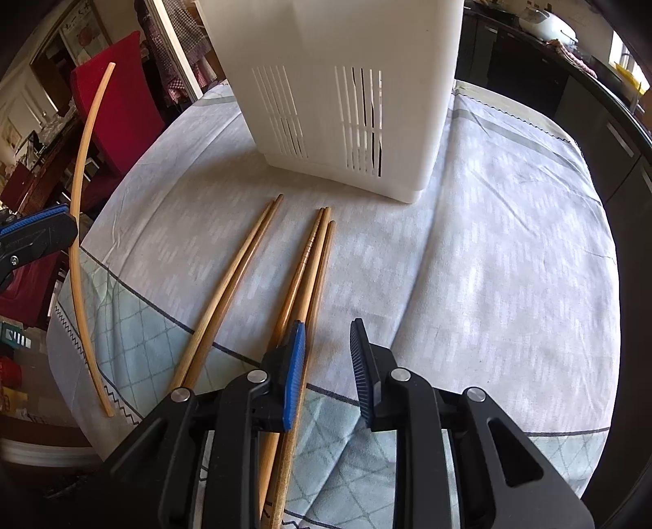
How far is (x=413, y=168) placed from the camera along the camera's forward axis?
13.2 cm

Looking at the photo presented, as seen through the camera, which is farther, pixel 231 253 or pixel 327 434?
pixel 231 253

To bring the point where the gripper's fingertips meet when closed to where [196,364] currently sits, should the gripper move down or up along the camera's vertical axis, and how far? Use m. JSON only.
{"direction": "down", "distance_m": 0.024}

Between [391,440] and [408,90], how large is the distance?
6.79 inches

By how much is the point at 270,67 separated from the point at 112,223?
255 mm

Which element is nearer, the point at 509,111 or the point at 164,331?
the point at 164,331

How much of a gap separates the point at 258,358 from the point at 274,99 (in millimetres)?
156

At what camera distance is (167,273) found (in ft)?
0.560

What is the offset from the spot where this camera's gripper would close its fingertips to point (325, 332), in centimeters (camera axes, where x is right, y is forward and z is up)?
(0.0, 0.9, 0.1)

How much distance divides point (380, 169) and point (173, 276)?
16.8 cm

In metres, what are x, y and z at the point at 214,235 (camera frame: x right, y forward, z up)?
(-0.084, 0.178, 0.026)

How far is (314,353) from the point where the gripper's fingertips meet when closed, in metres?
0.013

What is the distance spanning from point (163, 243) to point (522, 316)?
277 mm

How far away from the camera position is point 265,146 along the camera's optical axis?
0.177 meters

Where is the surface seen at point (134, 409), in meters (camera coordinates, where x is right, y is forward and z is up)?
(-0.144, 0.127, -0.107)

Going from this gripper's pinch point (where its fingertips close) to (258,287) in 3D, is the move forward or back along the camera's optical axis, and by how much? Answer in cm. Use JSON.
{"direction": "forward", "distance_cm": 2.6}

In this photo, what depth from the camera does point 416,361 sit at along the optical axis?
12.3 centimetres

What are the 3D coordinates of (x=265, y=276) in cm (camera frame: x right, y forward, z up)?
(-3.7, 15.7, -0.5)

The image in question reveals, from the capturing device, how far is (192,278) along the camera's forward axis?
0.165 meters

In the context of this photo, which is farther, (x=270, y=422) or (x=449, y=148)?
(x=449, y=148)

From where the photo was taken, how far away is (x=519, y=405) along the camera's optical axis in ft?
0.325

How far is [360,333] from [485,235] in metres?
0.116

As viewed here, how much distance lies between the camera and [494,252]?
0.142 meters

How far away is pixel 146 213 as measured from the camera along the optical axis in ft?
0.679

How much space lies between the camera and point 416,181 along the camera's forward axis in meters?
0.142

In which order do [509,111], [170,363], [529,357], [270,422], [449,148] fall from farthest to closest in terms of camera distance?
1. [509,111]
2. [449,148]
3. [170,363]
4. [529,357]
5. [270,422]

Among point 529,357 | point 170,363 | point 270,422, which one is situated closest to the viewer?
point 270,422
